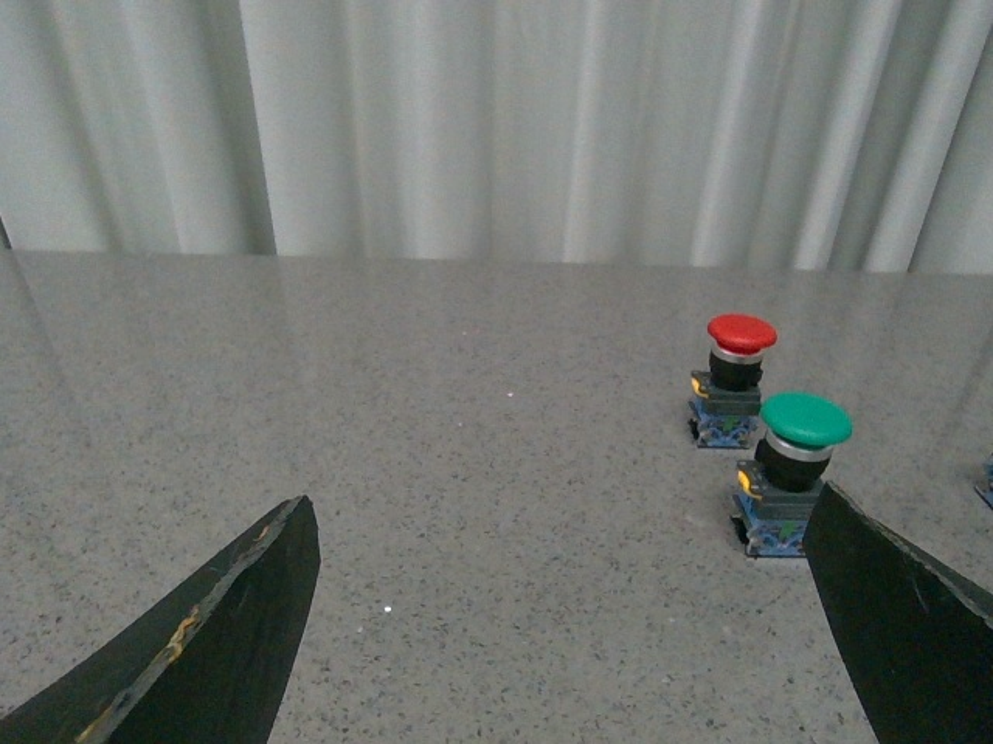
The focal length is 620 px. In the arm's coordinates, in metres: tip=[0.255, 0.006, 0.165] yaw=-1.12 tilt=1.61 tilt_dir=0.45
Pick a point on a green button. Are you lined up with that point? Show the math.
Green button: at (804, 419)
Where the gripper would land if it went straight down: below the picture
Gap right in the picture: about 0.129 m
Gap up in the picture: about 0.152 m
Picture right, in the arm's axes = (cos(yaw), sin(yaw)) = (cos(-1.12), sin(-1.12)) = (0.436, -0.900)
Picture up, in the arm's axes = (-sin(yaw), cos(yaw)) = (0.900, 0.436)
Move = gap right * picture right + gap up * picture up = 0.129 * (0.436, -0.900) + 0.152 * (0.900, 0.436) = (0.193, -0.050) m
Target = tip + move = (0.255, 0.006) + (0.193, -0.050) = (0.448, -0.044) m
Distance to move = sqrt(0.193^2 + (-0.050)^2) = 0.199 m
Lined up (within 0.02 m)? 0.199 >= 0.02, so no
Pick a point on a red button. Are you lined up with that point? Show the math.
Red button: at (742, 334)
Where the gripper would land if it went straight down: below the picture
Gap right in the picture: about 0.131 m
Gap up in the picture: about 0.236 m
Picture right, in the arm's axes = (cos(yaw), sin(yaw)) = (cos(-1.12), sin(-1.12)) = (0.436, -0.900)
Picture up, in the arm's axes = (-sin(yaw), cos(yaw)) = (0.900, 0.436)
Move = gap right * picture right + gap up * picture up = 0.131 * (0.436, -0.900) + 0.236 * (0.900, 0.436) = (0.270, -0.015) m
Target = tip + move = (0.255, 0.006) + (0.270, -0.015) = (0.525, -0.009) m
Distance to move = sqrt(0.270^2 + (-0.015)^2) = 0.270 m
Lined up (within 0.02 m)? 0.270 >= 0.02, so no
